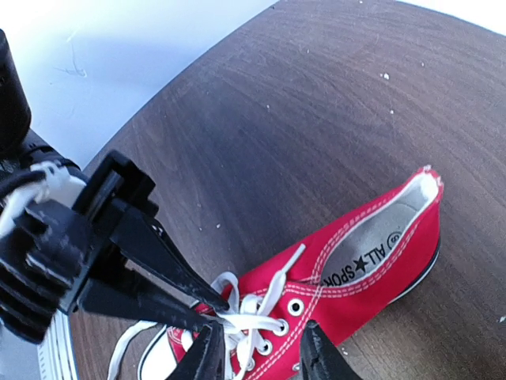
How far forward is the shoe located at (341,275), measured from the fingertips along where the gripper points, in cm? Reply in plain English.
Projected onto the approach axis, the distance from the fingertips to the shoe located at (341,275) comes to 6.7 cm.

Are you pointing at the shoe located at (341,275) closely enough that the miss is under 3.7 cm?
No.

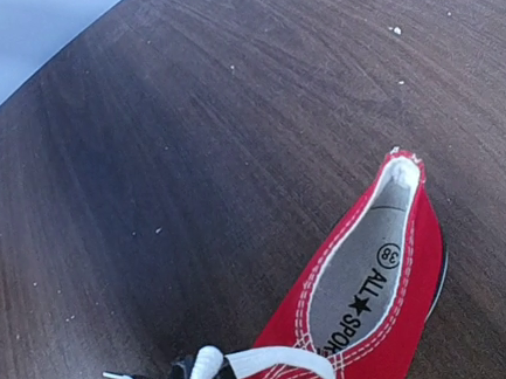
How far forward is the shoe located at (321,376), measured from the fingertips along where the gripper points, in cm? Reply in plain English.
Projected onto the approach axis, the distance from the fingertips to the shoe located at (321,376) comes to 1.7 cm.

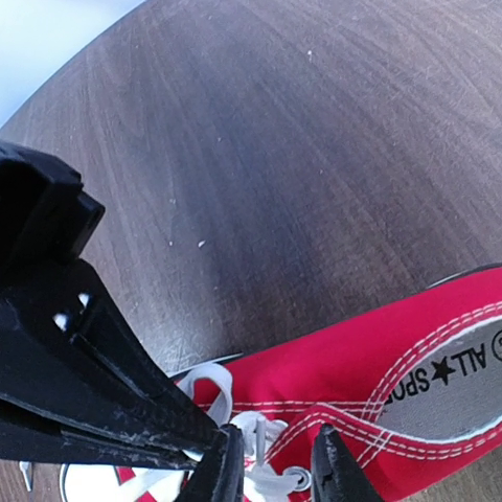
How far forward is the insole located at (476,379), measured from the fingertips along where the gripper points, in cm? Reply in plain English.
Projected onto the approach axis, the distance from the fingertips to the insole located at (476,379) comes to 2.3 cm.

